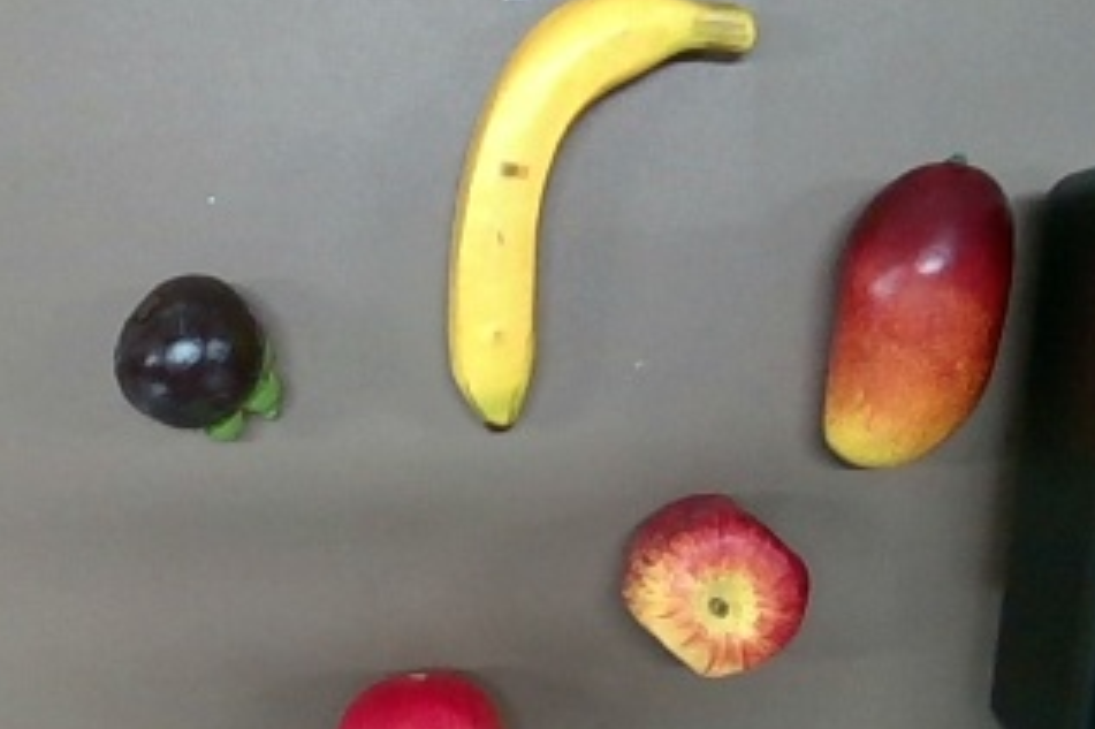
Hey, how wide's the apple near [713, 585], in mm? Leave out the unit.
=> 72
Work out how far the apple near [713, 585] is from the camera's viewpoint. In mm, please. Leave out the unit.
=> 518
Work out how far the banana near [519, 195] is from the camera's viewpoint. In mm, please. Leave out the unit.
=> 522
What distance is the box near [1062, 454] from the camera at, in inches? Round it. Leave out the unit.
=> 19
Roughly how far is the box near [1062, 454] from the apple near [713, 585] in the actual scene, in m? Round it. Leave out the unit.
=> 0.14
